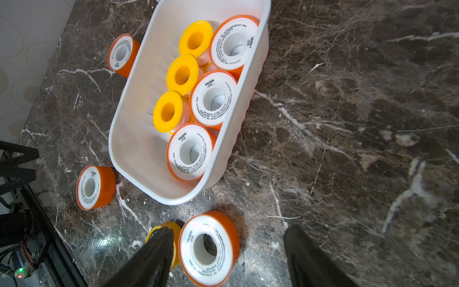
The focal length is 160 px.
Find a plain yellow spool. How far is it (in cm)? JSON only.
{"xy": [182, 77], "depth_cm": 24.7}
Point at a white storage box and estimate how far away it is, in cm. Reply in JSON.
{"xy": [137, 145], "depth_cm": 24.7}
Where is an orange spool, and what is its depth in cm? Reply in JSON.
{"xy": [96, 183], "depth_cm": 27.6}
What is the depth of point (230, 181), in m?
0.210
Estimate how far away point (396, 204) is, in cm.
14.7
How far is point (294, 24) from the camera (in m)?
0.209
